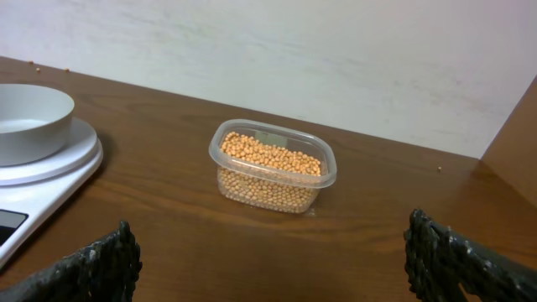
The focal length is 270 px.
How distant is the bowl at (36,106) from the gripper fingertips?
37.7 cm

How far do I need to slide sideways to line up with the white scale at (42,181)?
Left 23.8 cm

Estimate the camera's range to the white scale.
28.6 cm

